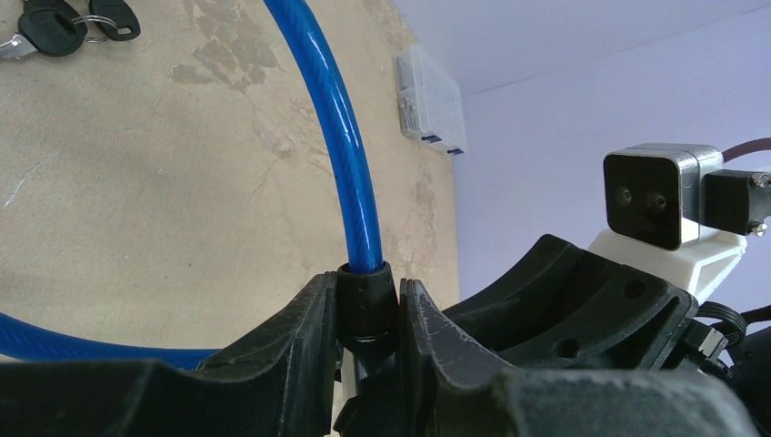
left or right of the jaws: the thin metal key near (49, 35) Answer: Left
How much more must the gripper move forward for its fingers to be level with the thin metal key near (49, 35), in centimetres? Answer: Approximately 11.6 cm
